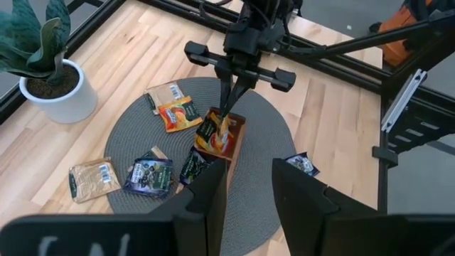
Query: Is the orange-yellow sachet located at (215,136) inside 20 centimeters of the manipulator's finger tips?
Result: nope
